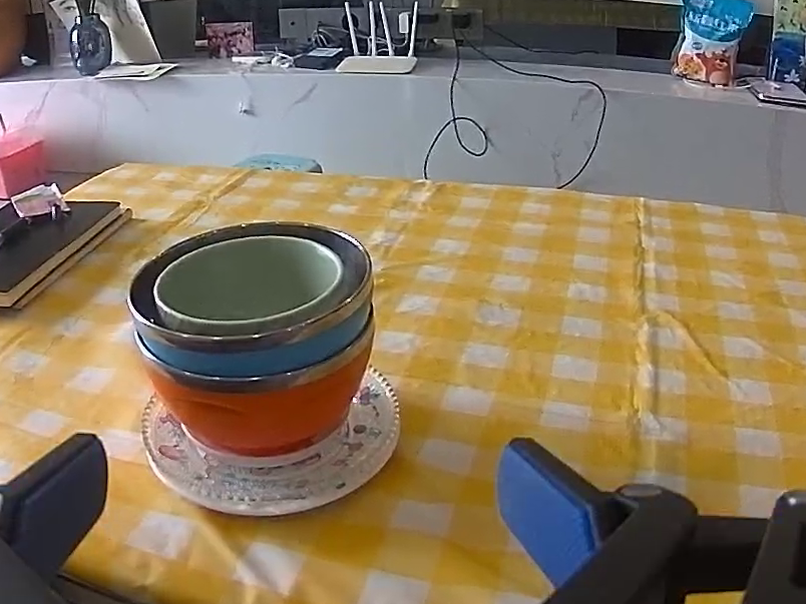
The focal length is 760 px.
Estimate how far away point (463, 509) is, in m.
0.336
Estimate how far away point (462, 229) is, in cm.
56.1
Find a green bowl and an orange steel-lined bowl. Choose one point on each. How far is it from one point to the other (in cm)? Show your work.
Green bowl: pixel (247, 283), depth ≈ 39.4 cm
Orange steel-lined bowl: pixel (264, 424), depth ≈ 34.6 cm
Gap across the image ≈ 6.5 cm
Depth gap = 39.4 - 34.6 = 4.8 cm
Total distance = √(gap across the image² + depth gap²) = √(6.5² + 4.8²) = 8.1 cm
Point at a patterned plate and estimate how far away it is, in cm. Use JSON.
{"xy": [353, 455], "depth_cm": 36.7}
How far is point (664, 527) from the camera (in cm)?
8.2
